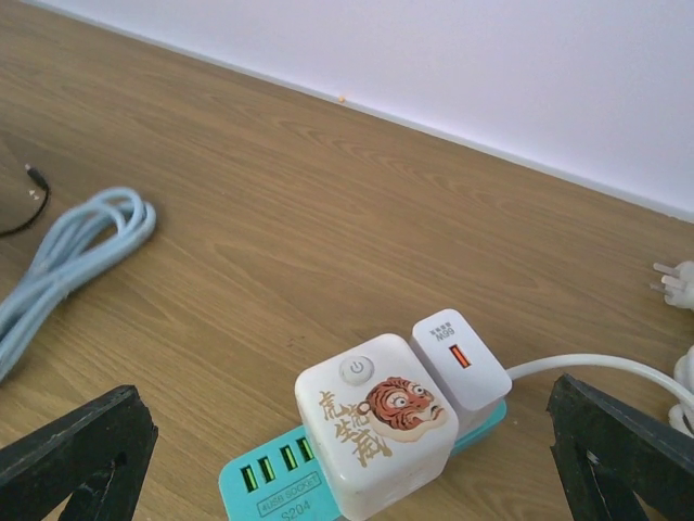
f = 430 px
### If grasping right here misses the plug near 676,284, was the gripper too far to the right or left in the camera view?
left

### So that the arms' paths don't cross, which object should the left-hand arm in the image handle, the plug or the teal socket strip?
the teal socket strip

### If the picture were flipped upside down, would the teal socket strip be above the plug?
yes

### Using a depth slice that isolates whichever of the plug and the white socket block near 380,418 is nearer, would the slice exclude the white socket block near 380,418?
no

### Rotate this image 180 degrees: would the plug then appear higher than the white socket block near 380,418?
no

